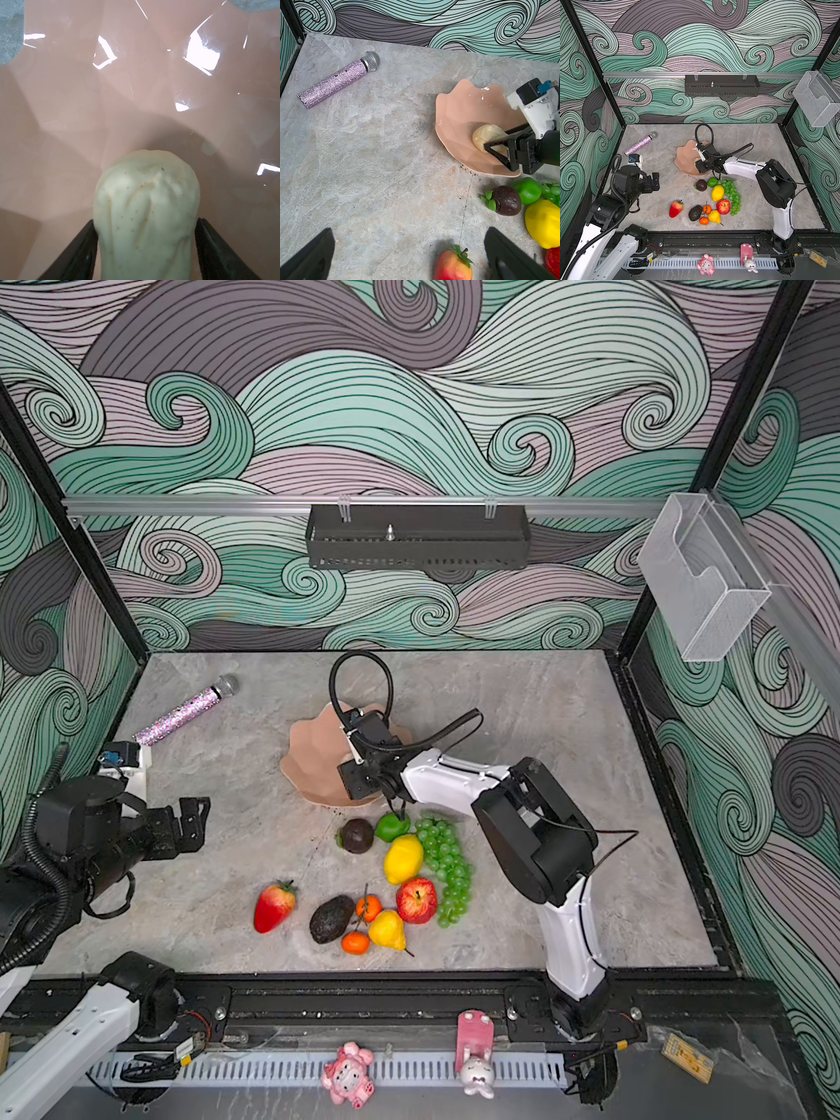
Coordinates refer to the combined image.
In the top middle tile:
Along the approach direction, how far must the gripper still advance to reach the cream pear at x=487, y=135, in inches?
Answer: Approximately 10.3 in.
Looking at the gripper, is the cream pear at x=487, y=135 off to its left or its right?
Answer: Right for the cream pear at x=487, y=135.
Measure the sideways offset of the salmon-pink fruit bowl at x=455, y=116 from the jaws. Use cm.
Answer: Just about 13.1 cm to the right.
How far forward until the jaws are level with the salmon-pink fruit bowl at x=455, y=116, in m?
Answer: 0.352 m more.
